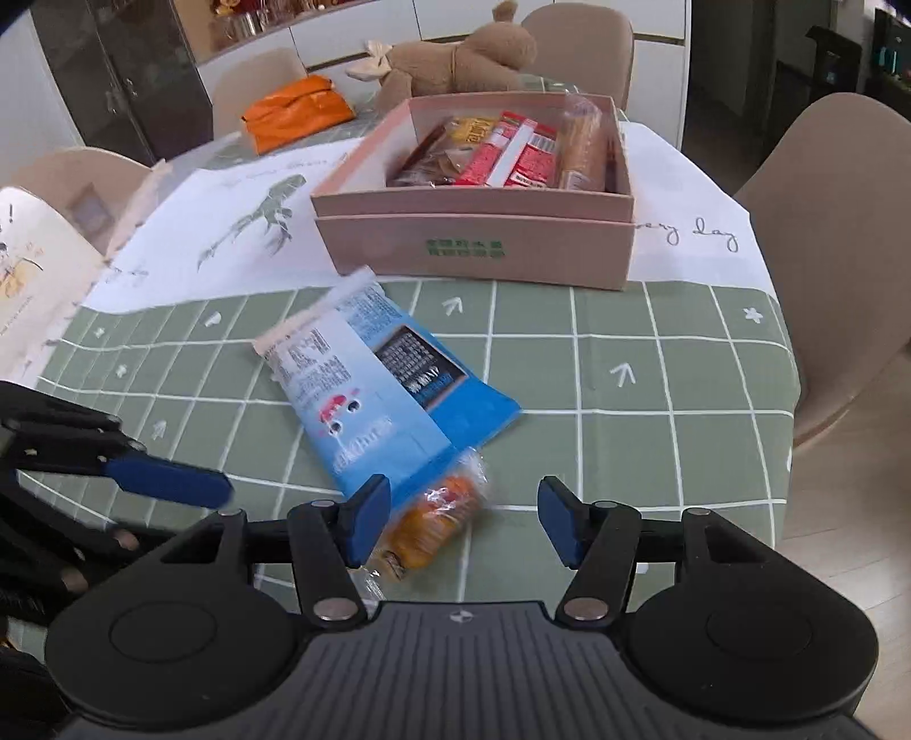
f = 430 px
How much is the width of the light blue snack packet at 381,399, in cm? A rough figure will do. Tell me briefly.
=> Just about 8 centimetres.
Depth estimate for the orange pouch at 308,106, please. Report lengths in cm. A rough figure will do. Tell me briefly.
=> Close to 48 centimetres.
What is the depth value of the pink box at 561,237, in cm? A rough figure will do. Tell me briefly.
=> That's 22 centimetres.
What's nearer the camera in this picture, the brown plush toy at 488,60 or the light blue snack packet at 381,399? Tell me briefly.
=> Closer: the light blue snack packet
